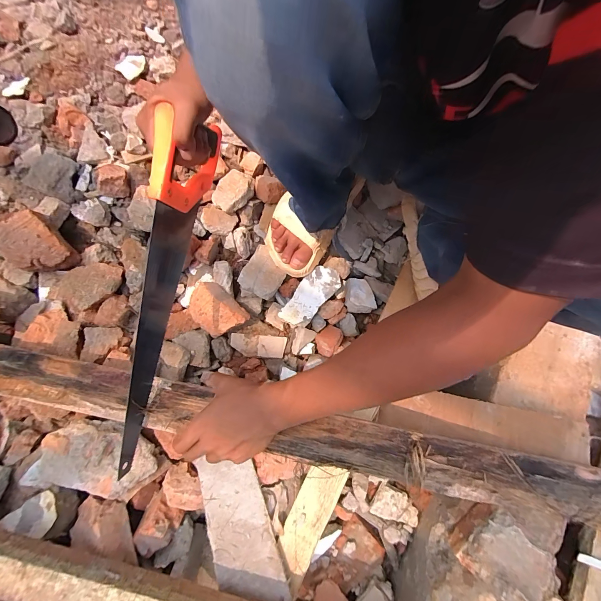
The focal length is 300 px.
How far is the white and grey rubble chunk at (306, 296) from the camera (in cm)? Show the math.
Edge pixels: (333, 270), (287, 323)
Real span ≈ 13.6 cm
Span in the image = √((333 - 287)² + (323 - 270)²) = 70 px
Depth = focal length · real span / span in the image = 300 · 13.6 / 70 = 58.3 cm
